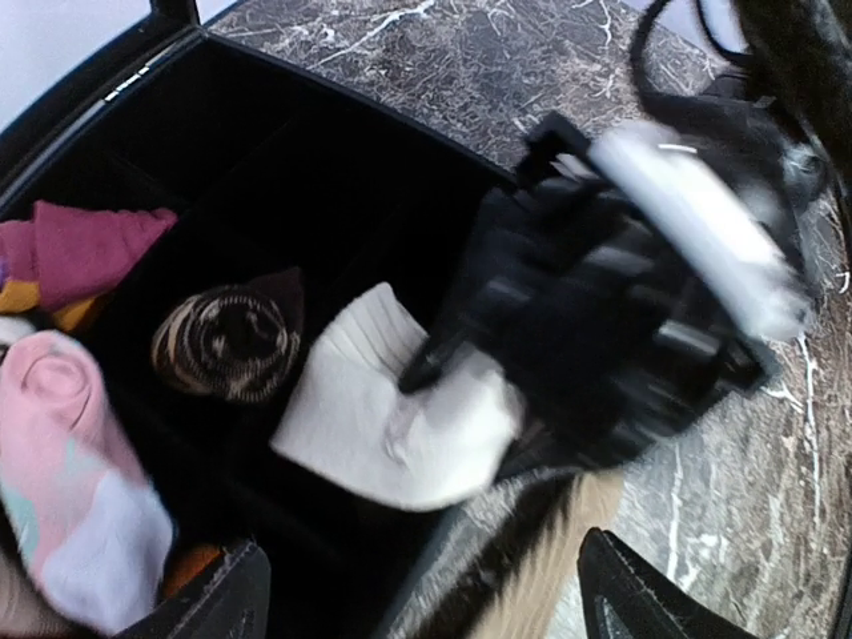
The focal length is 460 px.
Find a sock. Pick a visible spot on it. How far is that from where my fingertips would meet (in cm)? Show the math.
Where the fingertips would meet: at (425, 563), depth: about 9.2 cm
Sock: at (424, 451), depth: about 13.6 cm
Ahead = object depth - fingertip depth = 13.6 - 9.2 = 4.4 cm
Right of the fingertips: about 0.0 cm
Down from the fingertips: about -1.4 cm
Distance = sqrt(ahead^2 + right^2 + down^2) = sqrt(4.4^2 + 0.0^2 + (-1.4)^2) = 4.6 cm
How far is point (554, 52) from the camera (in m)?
0.38
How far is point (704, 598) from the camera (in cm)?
20.9
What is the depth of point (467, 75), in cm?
33.6
